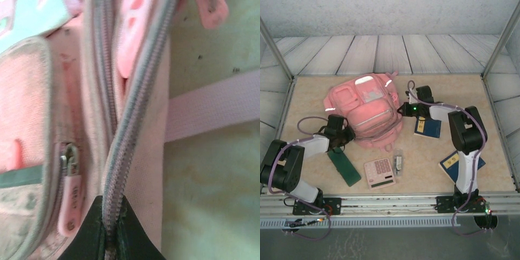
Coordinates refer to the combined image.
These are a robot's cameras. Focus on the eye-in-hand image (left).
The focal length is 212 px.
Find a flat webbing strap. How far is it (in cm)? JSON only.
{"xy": [219, 105], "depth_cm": 11.3}
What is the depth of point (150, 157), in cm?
11.5
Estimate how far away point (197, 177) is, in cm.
11.5
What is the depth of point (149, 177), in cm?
11.3
